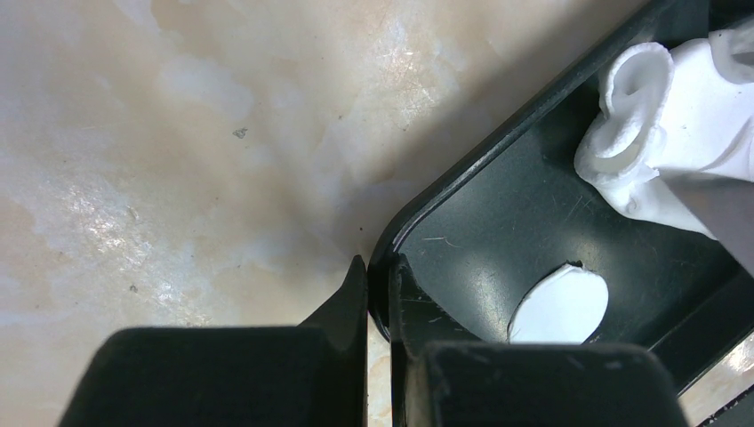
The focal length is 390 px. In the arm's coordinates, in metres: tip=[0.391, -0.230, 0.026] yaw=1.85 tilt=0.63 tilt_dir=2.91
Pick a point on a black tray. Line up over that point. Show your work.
Black tray: at (509, 218)
Spot straight below the gripper: (383, 263)
Error right in the picture ≈ 0.059 m
Error up in the picture ≈ 0.011 m
Picture right, in the arm's axes = (cos(yaw), sin(yaw)) = (cos(1.85), sin(1.85)) = (-0.276, 0.961)
Picture up, in the arm's axes = (-sin(yaw), cos(yaw)) = (-0.961, -0.276)
Move = error right × picture right + error up × picture up = 0.059 × (-0.276, 0.961) + 0.011 × (-0.961, -0.276) = (-0.027, 0.054) m
New position = tip + move = (0.391, -0.230) + (-0.027, 0.054) = (0.364, -0.176) m
Distance to move = √((-0.027)² + 0.054²) = 0.060 m
Already lined up (within 0.02 m)? 0.060 ≥ 0.02, so no
